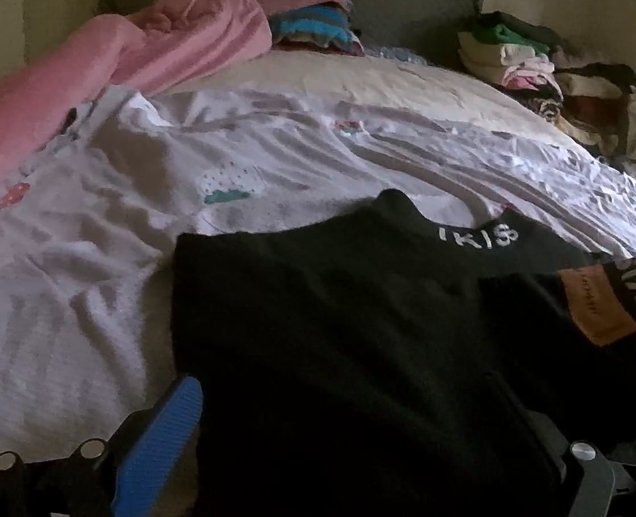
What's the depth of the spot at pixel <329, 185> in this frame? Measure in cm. From the lens, the spot at pixel <329, 185> is about 30.7 centimeters away.
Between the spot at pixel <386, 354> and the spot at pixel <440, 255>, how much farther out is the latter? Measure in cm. The front-to-back separation from the spot at pixel <386, 354> back to the spot at pixel <440, 255> is 7.4 centimeters.
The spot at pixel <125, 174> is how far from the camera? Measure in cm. The camera is separated from the spot at pixel <125, 174> by 32.2 centimeters.
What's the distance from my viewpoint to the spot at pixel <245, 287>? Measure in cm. As far as I can tell, the spot at pixel <245, 287> is 17.8 centimeters from the camera.
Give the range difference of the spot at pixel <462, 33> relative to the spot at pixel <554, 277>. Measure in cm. Measured from the camera, the spot at pixel <462, 33> sits behind the spot at pixel <554, 277> by 133.6 centimeters.
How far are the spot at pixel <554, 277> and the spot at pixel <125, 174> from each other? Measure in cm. The distance separating the spot at pixel <554, 277> and the spot at pixel <125, 174> is roughly 39.1 centimeters.
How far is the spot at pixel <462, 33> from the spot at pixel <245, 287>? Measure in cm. distance from the spot at pixel <462, 33> to the spot at pixel <245, 287> is roughly 201.8 centimeters
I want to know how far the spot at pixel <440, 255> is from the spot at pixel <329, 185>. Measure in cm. The straight-line distance between the spot at pixel <440, 255> and the spot at pixel <329, 185> is 12.5 centimeters.
